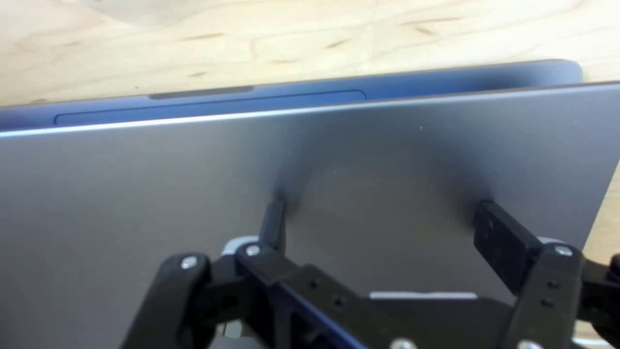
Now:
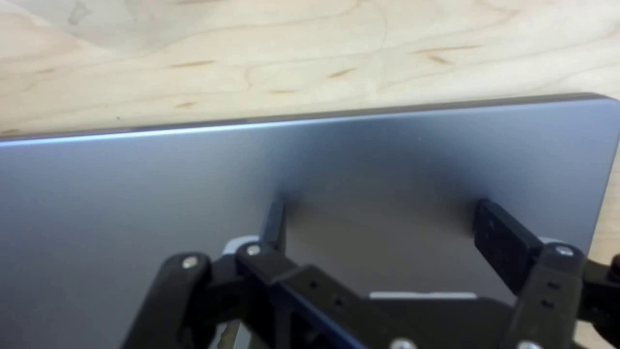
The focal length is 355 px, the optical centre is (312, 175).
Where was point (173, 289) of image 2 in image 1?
on the gripper
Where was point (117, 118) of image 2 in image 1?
[136, 87]
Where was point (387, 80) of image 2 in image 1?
[379, 50]
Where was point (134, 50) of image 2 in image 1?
[152, 24]
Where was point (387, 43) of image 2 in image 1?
[378, 16]
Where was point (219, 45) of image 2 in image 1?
[228, 19]
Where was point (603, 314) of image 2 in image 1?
on the gripper
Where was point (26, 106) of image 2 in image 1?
[55, 77]
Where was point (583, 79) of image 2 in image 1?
[554, 48]
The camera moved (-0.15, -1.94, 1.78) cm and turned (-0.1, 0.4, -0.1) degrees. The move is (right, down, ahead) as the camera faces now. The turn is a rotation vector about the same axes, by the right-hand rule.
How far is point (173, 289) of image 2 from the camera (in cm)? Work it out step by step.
In image 1: it moves with the camera, so can't triangulate
Depth by eye ≈ 9.5 cm
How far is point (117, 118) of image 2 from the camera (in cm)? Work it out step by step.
In image 1: (136, 87)
Lens distortion: small
With the camera's turn undone = (136, 87) rotated by (0.1, -0.4, 0.1) degrees = (133, 86)
Parallax in y = 86 − 118 = -32 px
Pixels from centre = 86 − 175 = -89 px
Depth = (focal length × move down − pixels from centre × move ahead) / parallax = (355 × (-1.94) − (-89) × 1.78) / (-32) = (-688.7 − (-158.42)) / (-32) = -530.28 / (-32) = 16.6 cm
